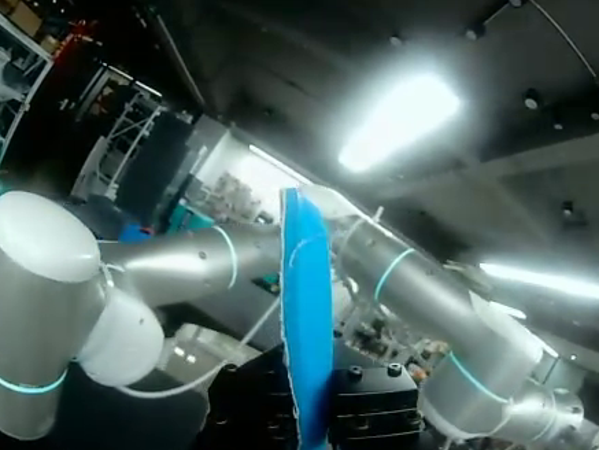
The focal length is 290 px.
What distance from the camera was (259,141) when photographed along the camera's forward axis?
19.694 ft

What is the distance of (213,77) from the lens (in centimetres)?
450.0

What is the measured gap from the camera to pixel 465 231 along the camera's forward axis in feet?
14.11

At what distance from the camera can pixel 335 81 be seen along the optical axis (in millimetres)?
3217

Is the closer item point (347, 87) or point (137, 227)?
point (137, 227)

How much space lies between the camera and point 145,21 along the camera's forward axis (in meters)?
2.95

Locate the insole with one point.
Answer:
(304,366)

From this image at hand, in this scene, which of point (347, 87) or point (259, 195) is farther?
point (259, 195)

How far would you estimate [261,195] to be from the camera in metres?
6.11

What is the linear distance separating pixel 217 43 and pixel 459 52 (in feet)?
11.21

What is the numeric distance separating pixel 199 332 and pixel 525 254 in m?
4.71

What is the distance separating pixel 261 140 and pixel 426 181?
365.6 centimetres

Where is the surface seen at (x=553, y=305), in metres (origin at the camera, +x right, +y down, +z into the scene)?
(5.072, 1.558, 3.982)

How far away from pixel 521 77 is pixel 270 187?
5142 millimetres

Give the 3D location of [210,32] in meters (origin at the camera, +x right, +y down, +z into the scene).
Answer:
(-1.302, -2.767, 3.353)

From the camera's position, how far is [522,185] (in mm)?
2529

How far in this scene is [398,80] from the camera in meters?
2.53

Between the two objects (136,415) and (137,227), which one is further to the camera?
(137,227)
